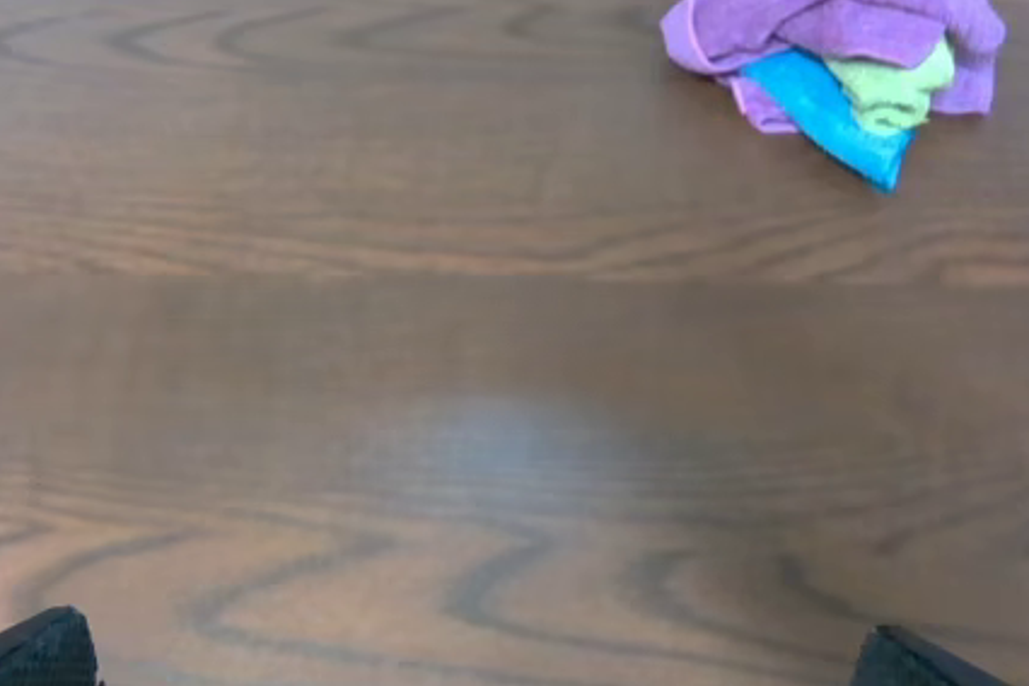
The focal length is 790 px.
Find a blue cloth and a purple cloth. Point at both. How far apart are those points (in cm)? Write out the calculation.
Blue cloth: pixel (791, 73), depth ≈ 54.4 cm
Purple cloth: pixel (875, 13), depth ≈ 50.1 cm
Difference in the image plane ≈ 4.3 cm
Depth difference = 54.4 - 50.1 = 4.3 cm
Total distance = √(difference in the image plane² + depth difference²) = √(4.3² + 4.3²) = 6.1 cm
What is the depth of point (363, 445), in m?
0.457
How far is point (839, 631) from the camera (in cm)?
39.4
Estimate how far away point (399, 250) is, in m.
0.526
